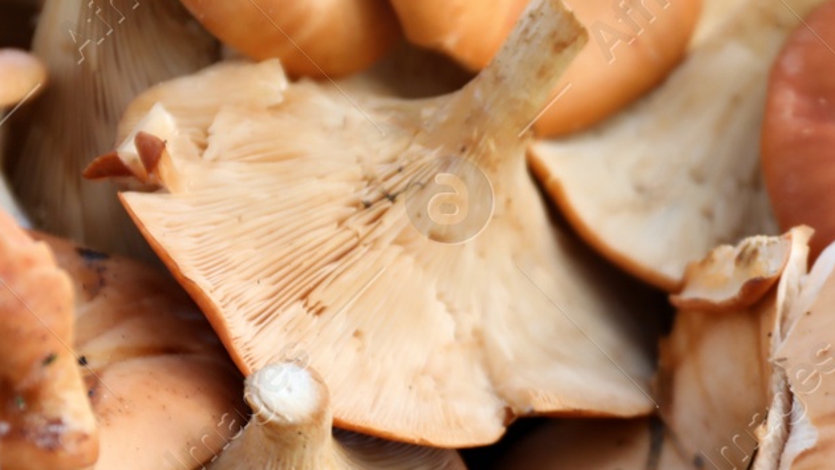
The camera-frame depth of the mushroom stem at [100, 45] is 302 mm.
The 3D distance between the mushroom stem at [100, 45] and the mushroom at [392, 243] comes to 53 mm.
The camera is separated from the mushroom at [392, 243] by 290 mm.
